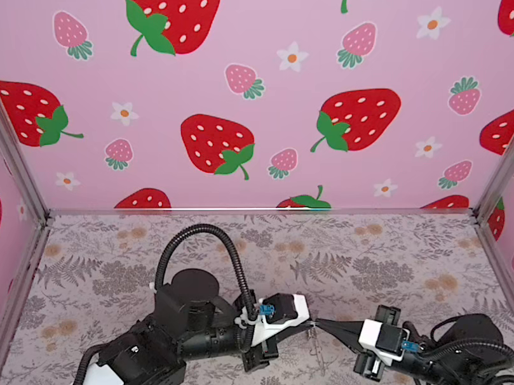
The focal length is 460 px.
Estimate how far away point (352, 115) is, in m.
1.066
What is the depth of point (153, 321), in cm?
55.9
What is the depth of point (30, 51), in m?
0.938
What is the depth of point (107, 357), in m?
0.531
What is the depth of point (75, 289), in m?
1.085
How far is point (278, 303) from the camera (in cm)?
54.0
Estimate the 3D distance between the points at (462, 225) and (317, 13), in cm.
66.6
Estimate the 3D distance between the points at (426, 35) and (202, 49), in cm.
44.8
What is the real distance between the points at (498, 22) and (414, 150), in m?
0.315
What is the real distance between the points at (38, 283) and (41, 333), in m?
0.144
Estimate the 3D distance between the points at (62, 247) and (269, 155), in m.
0.569
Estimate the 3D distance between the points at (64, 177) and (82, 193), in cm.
6.3
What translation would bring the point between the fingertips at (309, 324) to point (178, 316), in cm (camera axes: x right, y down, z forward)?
-16.8, -3.0, -14.3
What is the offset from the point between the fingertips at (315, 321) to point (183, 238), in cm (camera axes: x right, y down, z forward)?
-16.8, -11.2, -15.6
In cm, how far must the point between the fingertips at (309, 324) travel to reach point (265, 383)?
32.2
